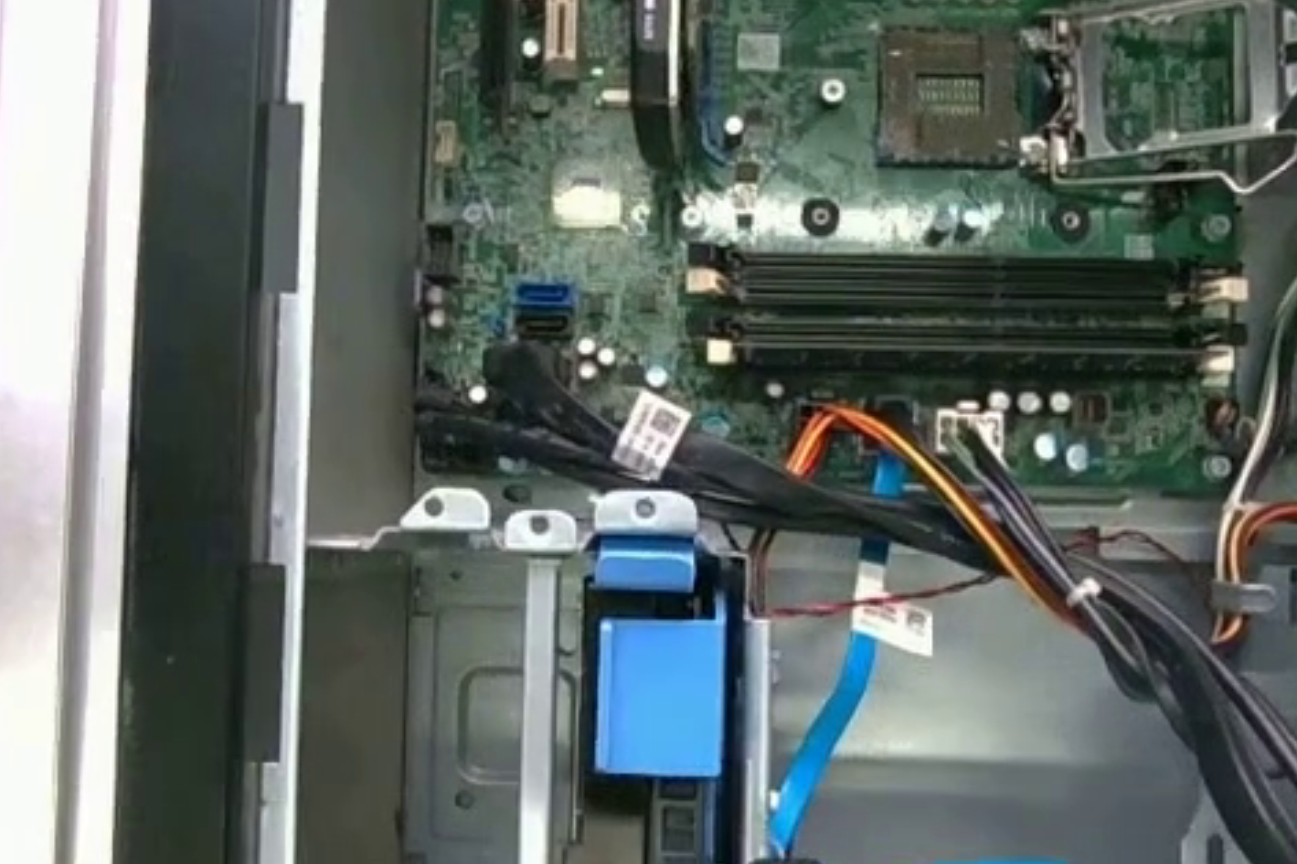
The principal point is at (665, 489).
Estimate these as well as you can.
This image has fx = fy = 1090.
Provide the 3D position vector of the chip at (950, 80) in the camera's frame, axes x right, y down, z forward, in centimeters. (8.6, -12.4, 32.8)
